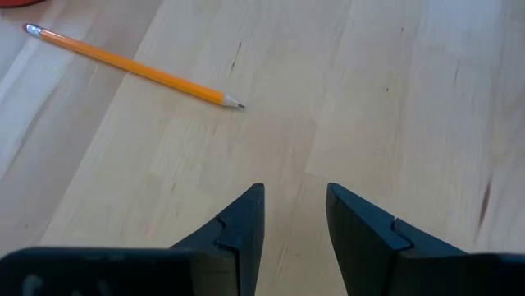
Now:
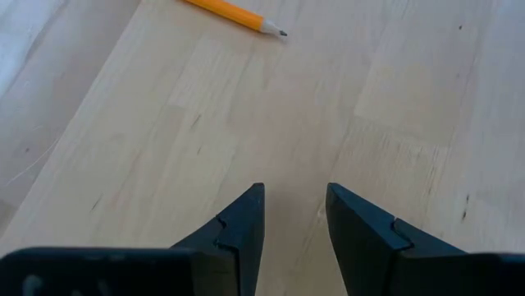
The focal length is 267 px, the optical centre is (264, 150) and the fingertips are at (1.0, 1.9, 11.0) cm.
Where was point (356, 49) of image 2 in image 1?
[304, 115]
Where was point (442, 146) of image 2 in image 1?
[380, 195]
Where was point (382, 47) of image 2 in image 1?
[325, 111]
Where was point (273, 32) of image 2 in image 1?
[233, 105]
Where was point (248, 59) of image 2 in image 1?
[214, 129]
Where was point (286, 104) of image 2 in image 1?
[248, 166]
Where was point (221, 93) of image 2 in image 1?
[193, 161]
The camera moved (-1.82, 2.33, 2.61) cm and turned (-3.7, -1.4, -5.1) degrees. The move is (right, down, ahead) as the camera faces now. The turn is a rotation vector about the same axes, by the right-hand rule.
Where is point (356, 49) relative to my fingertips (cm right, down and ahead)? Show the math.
Same point in image 1: (304, 115)
Lens distortion: small
With the camera's turn undone = (304, 115) rotated by (3.7, 1.4, 5.1) degrees = (315, 101)
Shift in y = 101 - 49 = 52 px
Pixels from centre = 101 - 150 = -49 px
Depth = (focal length * move down - pixels from centre * move ahead) / shift = (267 * 2.33 - (-49) * 2.61) / 52 = (622.11 - (-127.89)) / 52 = 750 / 52 = 14.4 cm
Right of the camera = (x - centre x) * depth / focal length = (356 - 264) * 14.4 / 267 = 5.0 cm
Down from the camera = (y - centre y) * depth / focal length = (49 - 150) * 14.4 / 267 = -5.4 cm
Offset = (right, down, depth) - fingertips = (5.0, -5.4, 14.4) - (1.0, 1.9, 11.0) = (4.0, -7.3, 3.4) cm
Would closing now pinch that exact spot? no
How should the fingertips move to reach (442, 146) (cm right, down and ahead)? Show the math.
Same point in image 1: (380, 195)
Lens distortion: small
With the camera's turn undone = (380, 195) rotated by (3.7, 1.4, 5.1) degrees = (383, 188)
Shift in x = 383 - 442 = -59 px
Pixels from centre = 383 - 264 = 119 px
Depth = (focal length * move right - pixels from centre * move ahead) / shift = (267 * (-1.82) - 119 * 2.61) / (-59) = (-485.94 - 310.59) / (-59) = -796.53 / (-59) = 13.5 cm
Right of the camera = (x - centre x) * depth / focal length = (442 - 264) * 13.5 / 267 = 9.0 cm
Down from the camera = (y - centre y) * depth / focal length = (146 - 150) * 13.5 / 267 = -0.2 cm
Offset = (right, down, depth) - fingertips = (9.0, -0.2, 13.5) - (1.0, 1.9, 11.0) = (8.0, -2.1, 2.5) cm
Would closing now pinch that exact spot? no
